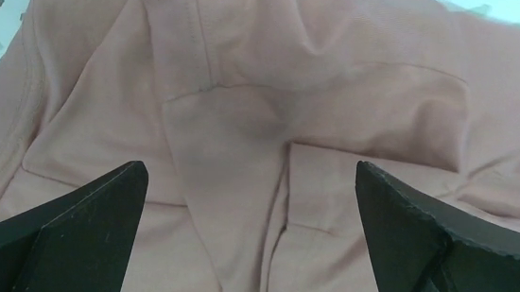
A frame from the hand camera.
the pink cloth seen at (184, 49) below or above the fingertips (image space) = above
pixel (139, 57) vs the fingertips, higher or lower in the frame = higher
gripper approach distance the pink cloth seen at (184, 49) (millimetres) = 80
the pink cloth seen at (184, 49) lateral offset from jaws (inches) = left: 1.5
